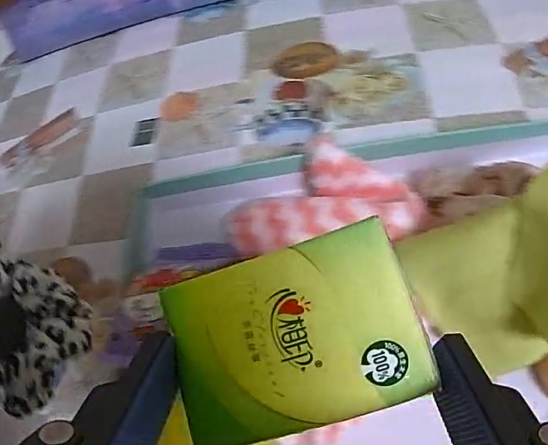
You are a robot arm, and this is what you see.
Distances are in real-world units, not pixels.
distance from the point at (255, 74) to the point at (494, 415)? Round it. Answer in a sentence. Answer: Measured point to point, the point at (255, 74) and the point at (494, 415) are 13 in apart.
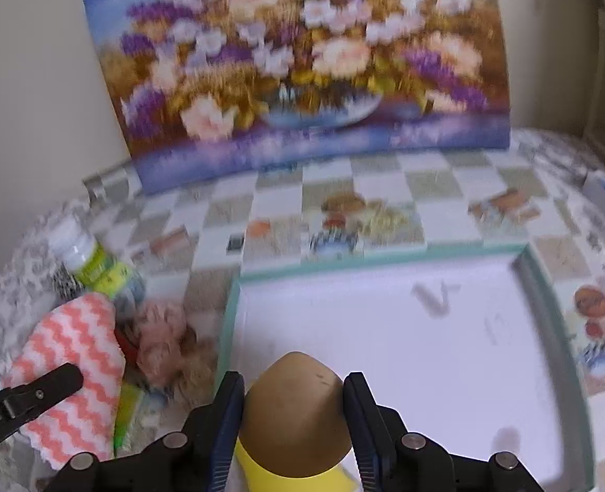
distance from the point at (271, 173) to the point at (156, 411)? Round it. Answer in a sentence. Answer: Measured point to point, the point at (271, 173) and the point at (156, 411) are 14 in apart.
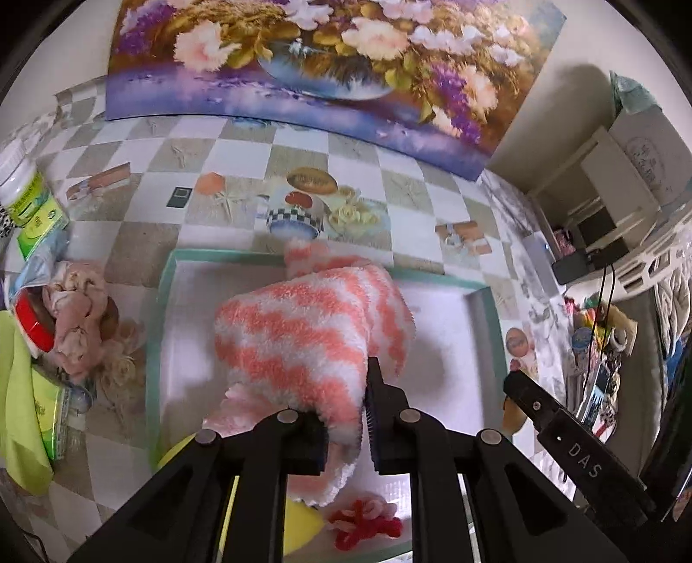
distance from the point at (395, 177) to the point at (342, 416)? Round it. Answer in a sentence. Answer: Measured point to point, the point at (395, 177) and the point at (342, 416) are 12 in apart.
